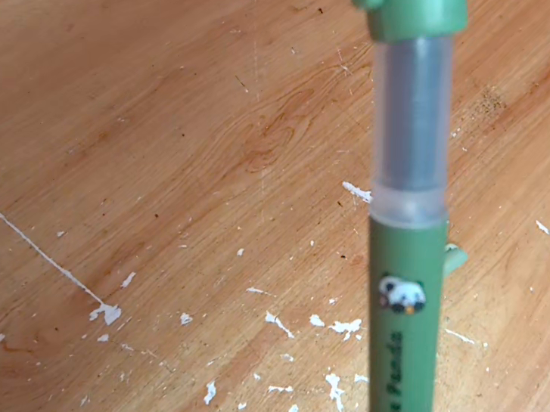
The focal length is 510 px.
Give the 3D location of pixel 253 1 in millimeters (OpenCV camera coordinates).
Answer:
(-14, -161, 436)

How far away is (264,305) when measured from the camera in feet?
1.118

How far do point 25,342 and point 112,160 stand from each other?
11.7 cm

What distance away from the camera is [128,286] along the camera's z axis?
0.350 m

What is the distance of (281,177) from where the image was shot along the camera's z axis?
14.74 inches

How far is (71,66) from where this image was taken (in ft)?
1.358

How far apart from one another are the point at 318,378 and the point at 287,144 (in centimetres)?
15.6

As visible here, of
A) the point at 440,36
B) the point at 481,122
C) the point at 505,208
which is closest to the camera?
the point at 440,36

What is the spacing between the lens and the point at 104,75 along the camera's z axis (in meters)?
0.410

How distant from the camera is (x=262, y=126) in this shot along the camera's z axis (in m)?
0.391

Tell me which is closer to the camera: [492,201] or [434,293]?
[434,293]

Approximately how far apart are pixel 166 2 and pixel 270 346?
10.67 inches

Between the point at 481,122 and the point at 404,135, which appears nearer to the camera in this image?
the point at 404,135

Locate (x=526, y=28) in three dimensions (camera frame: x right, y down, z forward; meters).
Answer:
(0.230, -0.153, 0.423)

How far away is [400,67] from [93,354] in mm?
314

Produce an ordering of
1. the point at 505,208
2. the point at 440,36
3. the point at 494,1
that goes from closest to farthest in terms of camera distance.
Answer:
1. the point at 440,36
2. the point at 505,208
3. the point at 494,1

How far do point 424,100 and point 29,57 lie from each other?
0.413 meters

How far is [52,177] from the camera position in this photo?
380 millimetres

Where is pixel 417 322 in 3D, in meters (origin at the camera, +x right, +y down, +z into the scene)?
(0.021, 0.016, 0.071)

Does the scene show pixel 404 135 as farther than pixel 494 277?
No

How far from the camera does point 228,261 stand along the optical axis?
0.353 meters

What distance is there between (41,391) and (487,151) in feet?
1.077

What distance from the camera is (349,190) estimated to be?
369mm
